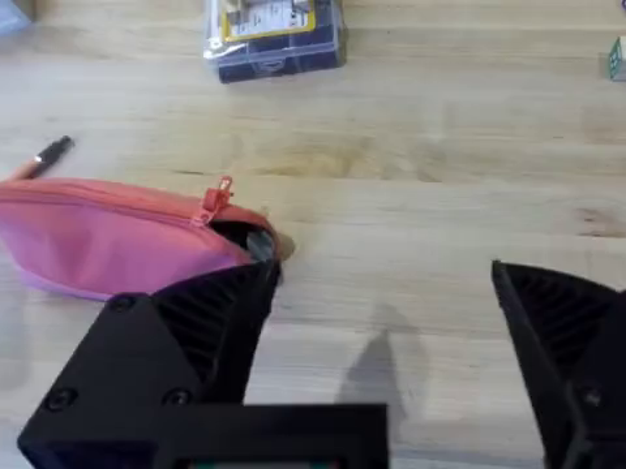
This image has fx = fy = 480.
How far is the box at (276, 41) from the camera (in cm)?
47.6
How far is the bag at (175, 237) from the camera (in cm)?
37.5
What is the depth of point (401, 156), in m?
0.445
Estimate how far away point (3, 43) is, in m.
0.549
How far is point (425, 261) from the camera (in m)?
0.402
